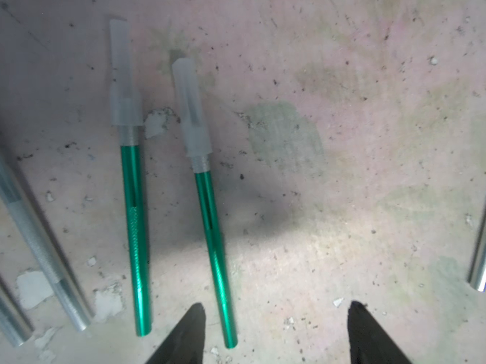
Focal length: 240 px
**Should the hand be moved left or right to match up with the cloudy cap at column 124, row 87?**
Left

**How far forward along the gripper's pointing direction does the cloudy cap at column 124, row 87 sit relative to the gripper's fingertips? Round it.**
4 cm

